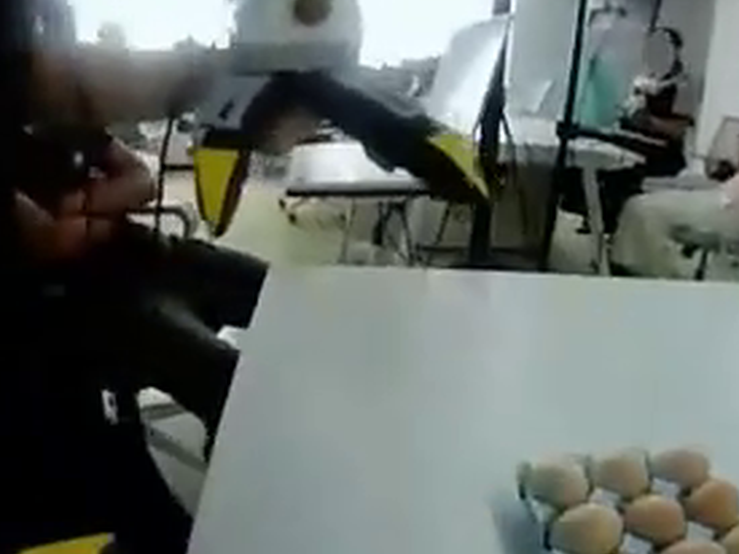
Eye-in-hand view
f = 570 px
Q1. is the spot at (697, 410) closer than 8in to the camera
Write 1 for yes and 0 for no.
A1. 0

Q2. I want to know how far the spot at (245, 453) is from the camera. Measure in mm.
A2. The depth is 398mm.

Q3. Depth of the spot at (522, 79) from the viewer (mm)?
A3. The depth is 4146mm.

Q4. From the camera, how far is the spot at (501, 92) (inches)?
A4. Roughly 35.3in.

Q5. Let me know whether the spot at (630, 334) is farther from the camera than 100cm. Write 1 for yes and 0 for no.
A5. 0

